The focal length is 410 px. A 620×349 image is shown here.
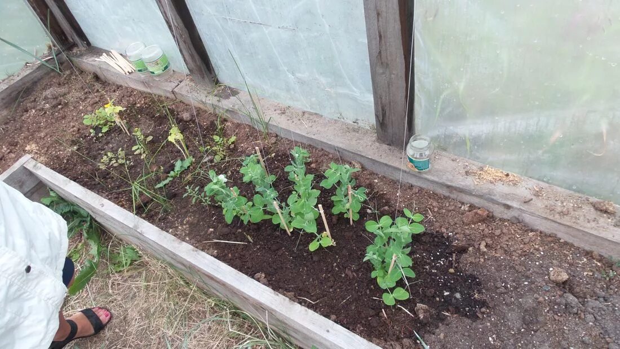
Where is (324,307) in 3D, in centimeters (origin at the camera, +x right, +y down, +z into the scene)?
(6, 52, 158)

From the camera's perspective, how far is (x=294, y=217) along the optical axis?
1.82 m

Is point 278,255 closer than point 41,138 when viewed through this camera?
Yes

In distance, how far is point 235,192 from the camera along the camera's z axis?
184 cm

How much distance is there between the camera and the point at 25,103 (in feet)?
9.68

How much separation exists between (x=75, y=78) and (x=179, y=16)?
140 centimetres

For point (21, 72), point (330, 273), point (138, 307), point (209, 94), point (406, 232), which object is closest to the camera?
point (406, 232)

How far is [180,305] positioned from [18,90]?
87.6 inches

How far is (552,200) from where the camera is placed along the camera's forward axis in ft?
5.19

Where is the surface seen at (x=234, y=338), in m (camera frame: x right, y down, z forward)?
(-0.33, 0.72, 1.78)

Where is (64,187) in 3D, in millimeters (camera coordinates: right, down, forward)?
(-1334, 69, 2205)

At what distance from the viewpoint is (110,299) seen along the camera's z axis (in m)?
2.07

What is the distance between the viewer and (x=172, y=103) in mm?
2582

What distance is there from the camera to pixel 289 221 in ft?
6.02

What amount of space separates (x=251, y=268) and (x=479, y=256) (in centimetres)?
94

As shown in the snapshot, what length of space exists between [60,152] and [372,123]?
6.41 ft

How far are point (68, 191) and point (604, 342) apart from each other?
2.47 m

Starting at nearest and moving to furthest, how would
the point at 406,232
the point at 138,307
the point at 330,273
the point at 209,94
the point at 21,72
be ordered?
the point at 406,232 < the point at 330,273 < the point at 138,307 < the point at 209,94 < the point at 21,72

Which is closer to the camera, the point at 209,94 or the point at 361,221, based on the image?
the point at 361,221

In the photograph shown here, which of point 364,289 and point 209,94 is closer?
point 364,289

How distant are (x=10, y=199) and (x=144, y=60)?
1.47 metres

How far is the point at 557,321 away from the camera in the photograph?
1.40 metres

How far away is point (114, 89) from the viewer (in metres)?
2.86
